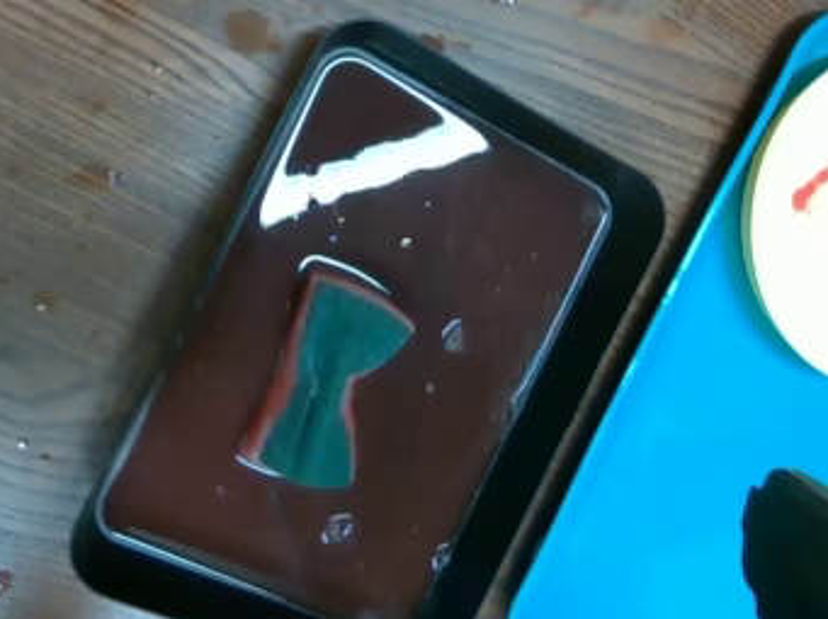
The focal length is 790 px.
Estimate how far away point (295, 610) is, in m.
0.38
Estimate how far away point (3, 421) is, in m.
0.35
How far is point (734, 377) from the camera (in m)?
0.43
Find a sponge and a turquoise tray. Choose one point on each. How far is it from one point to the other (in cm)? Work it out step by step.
Sponge: at (350, 331), depth ≈ 37.9 cm
Turquoise tray: at (722, 413), depth ≈ 43.4 cm
Offset across the image ≈ 21.1 cm
Depth offset = 43.4 - 37.9 = 5.5 cm
Straight-line distance = √(offset across the image² + depth offset²) = √(21.1² + 5.5²) = 21.8 cm
